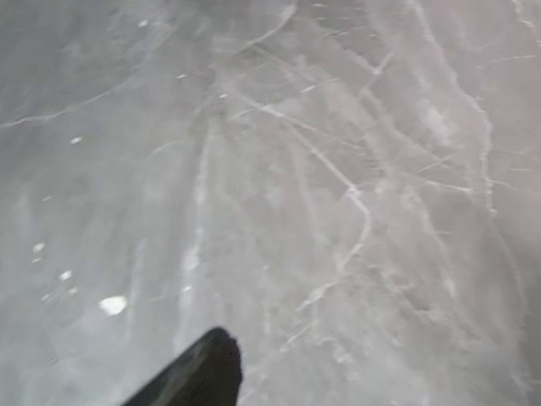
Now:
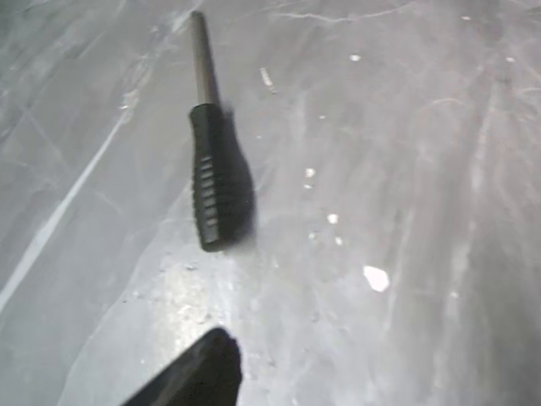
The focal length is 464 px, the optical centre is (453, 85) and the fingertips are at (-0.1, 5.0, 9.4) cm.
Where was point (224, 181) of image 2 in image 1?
out of view
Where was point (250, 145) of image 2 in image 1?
out of view
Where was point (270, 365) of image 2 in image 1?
out of view
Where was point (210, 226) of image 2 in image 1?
out of view
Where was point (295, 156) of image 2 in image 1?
[21, 239]
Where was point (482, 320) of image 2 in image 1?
[214, 296]
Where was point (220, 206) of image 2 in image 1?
out of view
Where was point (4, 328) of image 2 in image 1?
out of view
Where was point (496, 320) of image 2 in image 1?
[226, 291]
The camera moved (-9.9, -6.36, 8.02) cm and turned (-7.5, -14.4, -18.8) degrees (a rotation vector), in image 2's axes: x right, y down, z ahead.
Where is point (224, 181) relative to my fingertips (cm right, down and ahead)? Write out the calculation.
Same point in image 1: out of view, so can't triangulate
Depth by eye ~ 22.9 cm
Right of the camera ~ -11.4 cm
Down from the camera ~ 4.5 cm
From the fingertips = (right, down, depth) - fingertips = (-11.4, 4.5, 22.9) - (-0.1, 5.0, 9.4) = (-11.3, -0.5, 13.5) cm
Between the fingers? no
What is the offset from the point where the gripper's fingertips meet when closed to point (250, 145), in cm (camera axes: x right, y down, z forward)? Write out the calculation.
Same point in image 1: out of view, so can't triangulate
Depth by eye ~ 24.9 cm
Right of the camera ~ -11.0 cm
Down from the camera ~ 3.0 cm
From the fingertips = (right, down, depth) - fingertips = (-11.0, 3.0, 24.9) - (-0.1, 5.0, 9.4) = (-10.9, -2.0, 15.5) cm
Between the fingers? no
